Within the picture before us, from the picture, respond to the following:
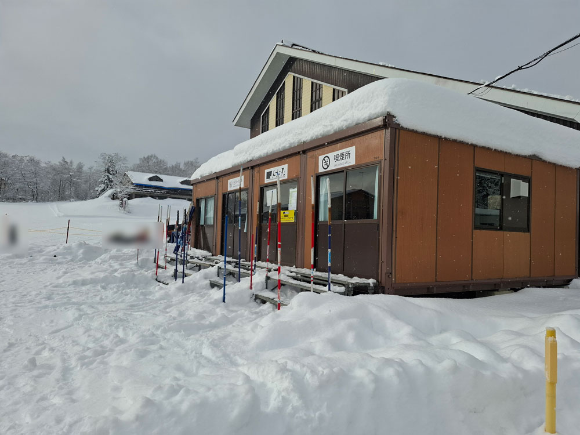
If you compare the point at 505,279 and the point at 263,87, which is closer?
the point at 505,279

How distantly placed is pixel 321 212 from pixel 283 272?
4.95 ft

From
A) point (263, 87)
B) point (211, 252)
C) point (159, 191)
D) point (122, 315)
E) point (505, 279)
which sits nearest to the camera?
point (122, 315)

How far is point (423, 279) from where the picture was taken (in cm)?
638

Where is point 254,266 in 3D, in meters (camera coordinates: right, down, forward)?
(-0.79, 1.10, 8.02)

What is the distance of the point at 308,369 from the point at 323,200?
4820 mm

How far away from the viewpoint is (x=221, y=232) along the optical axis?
38.8ft

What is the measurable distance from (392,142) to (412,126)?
535mm

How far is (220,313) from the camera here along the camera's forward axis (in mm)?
5969

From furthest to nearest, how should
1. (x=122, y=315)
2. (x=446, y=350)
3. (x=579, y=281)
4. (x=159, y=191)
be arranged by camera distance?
(x=159, y=191), (x=579, y=281), (x=122, y=315), (x=446, y=350)

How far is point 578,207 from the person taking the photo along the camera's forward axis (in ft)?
30.1

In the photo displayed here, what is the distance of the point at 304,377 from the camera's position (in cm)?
306

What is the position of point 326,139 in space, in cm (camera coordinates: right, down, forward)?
(75, -161, 738)

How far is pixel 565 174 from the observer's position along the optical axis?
8.87 meters

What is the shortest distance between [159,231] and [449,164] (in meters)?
9.59

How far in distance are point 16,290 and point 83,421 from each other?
7141 mm

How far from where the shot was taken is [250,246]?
988cm

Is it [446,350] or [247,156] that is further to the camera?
[247,156]

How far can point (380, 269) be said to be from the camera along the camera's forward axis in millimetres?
6074

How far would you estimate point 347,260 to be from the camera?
684 centimetres

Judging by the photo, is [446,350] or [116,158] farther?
[116,158]

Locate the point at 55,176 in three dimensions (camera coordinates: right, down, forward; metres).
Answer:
(-46.34, -8.19, 70.62)

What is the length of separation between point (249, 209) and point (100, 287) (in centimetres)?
421
